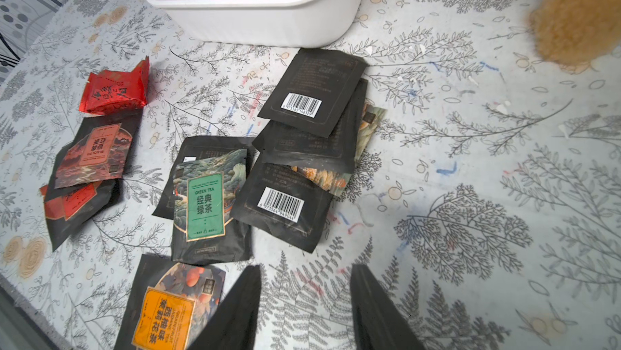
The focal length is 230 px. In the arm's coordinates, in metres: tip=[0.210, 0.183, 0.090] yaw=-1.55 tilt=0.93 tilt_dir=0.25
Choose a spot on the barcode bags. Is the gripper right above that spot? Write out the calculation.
Barcode bags: pixel (302, 104)
Where the gripper would land: (338, 271)
Gap right in the picture: about -0.021 m
Gap up in the picture: about 0.121 m
Picture right, in the arm's axes = (cos(yaw), sin(yaw)) = (cos(-1.55), sin(-1.55)) = (0.021, -1.000)
Picture up, in the arm's axes = (-sin(yaw), cos(yaw)) = (1.000, 0.021)
Move = gap right * picture right + gap up * picture up = -0.021 * (0.021, -1.000) + 0.121 * (1.000, 0.021) = (0.121, 0.024) m
New position = tip + move = (0.210, 0.183) + (0.121, 0.024) = (0.331, 0.207) m
Length of the move = sqrt(0.121^2 + 0.024^2) = 0.123 m
Lined up (within 0.02 m)? 0.123 >= 0.02, so no
